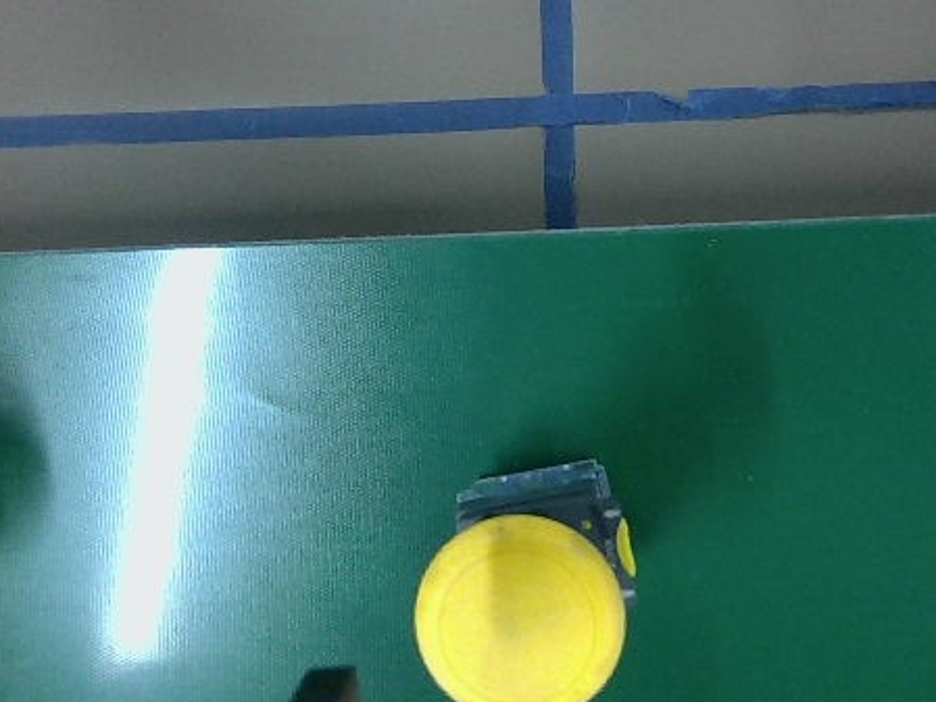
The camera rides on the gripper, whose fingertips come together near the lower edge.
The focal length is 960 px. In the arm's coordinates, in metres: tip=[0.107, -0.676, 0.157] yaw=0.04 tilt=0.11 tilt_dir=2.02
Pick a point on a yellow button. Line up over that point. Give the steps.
Yellow button: at (518, 613)
Where the gripper would land: (640, 568)
Error right in the image ≈ -0.026 m
Error up in the image ≈ 0.003 m
Image right, in the arm's axes = (cos(yaw), sin(yaw)) = (cos(0.04), sin(0.04)) = (0.999, 0.040)
Image up, in the arm's axes = (-sin(yaw), cos(yaw)) = (-0.040, 0.999)
Move = error right · image right + error up · image up = -0.026 · (0.999, 0.040) + 0.003 · (-0.040, 0.999) = (-0.026, 0.002) m
New position = tip + move = (0.107, -0.676) + (-0.026, 0.002) = (0.081, -0.674) m
Distance to move = √((-0.026)² + 0.002²) = 0.026 m
Lined up already (within 0.02 m)? 0.026 ≥ 0.02, so no
